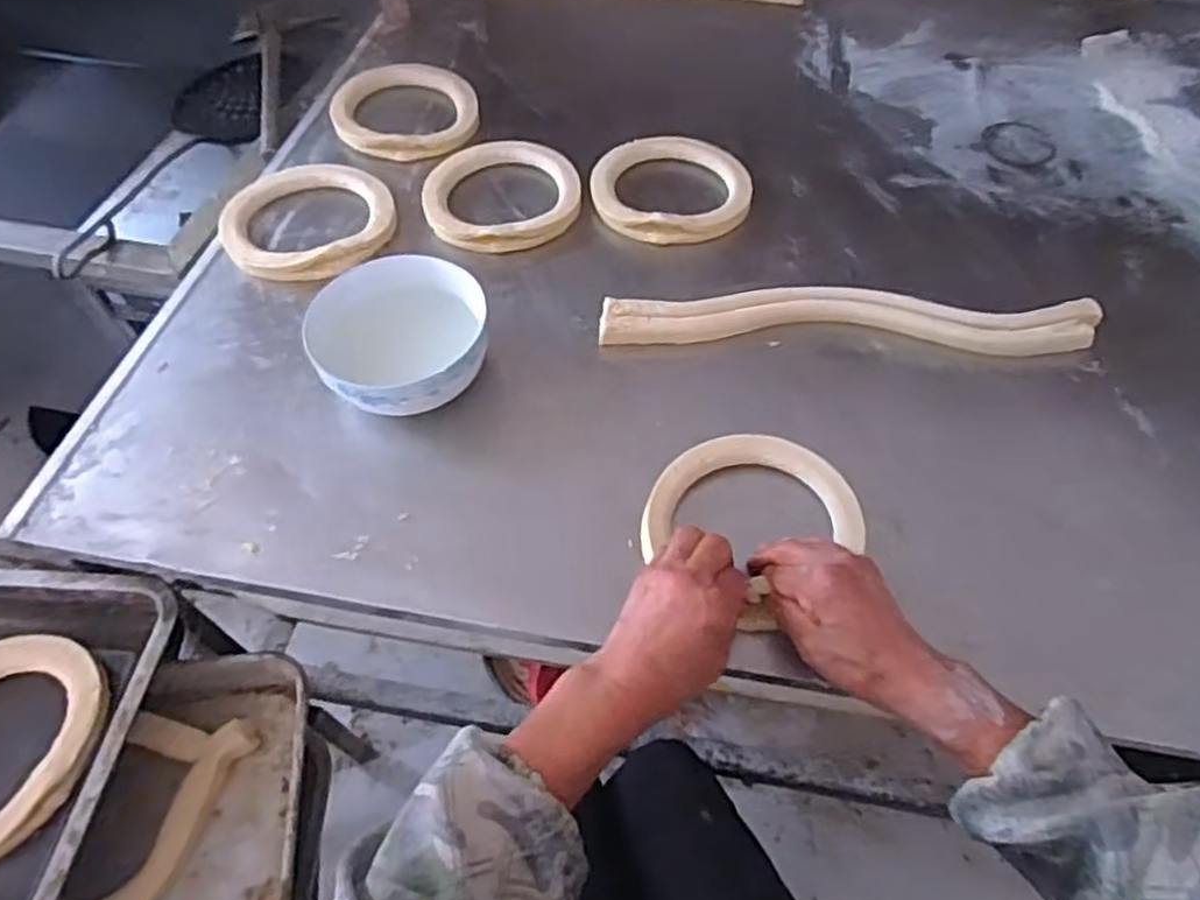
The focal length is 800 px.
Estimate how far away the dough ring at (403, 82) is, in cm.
95.0
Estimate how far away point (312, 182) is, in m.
0.843
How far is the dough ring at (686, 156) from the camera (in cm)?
87.2
